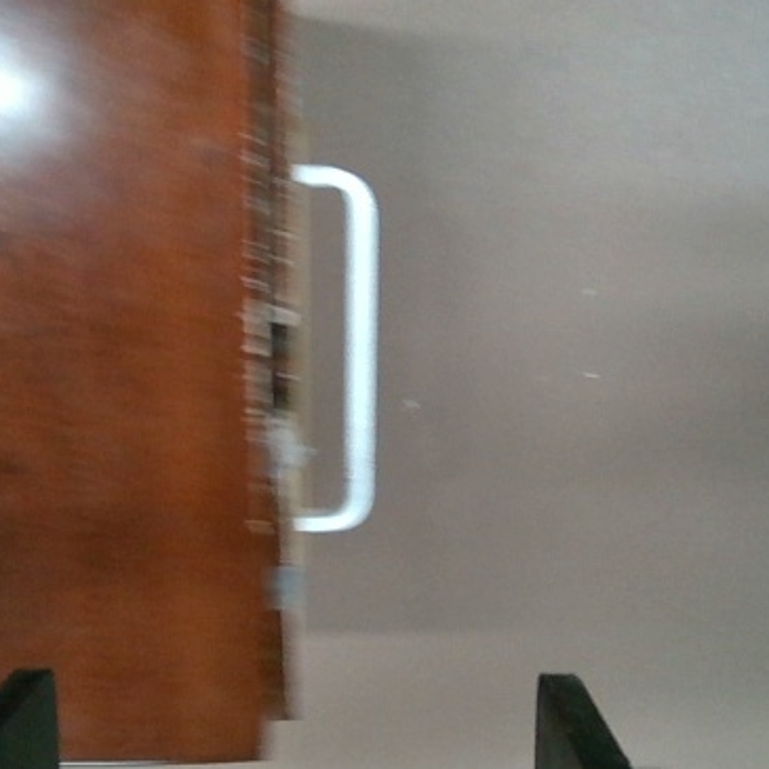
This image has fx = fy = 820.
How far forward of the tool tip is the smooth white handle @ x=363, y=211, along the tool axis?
361 mm
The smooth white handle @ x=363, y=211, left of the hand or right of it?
Right
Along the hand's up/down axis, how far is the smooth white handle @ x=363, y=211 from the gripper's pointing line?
Up by 155 mm
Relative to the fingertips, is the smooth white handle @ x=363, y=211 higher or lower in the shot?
Higher
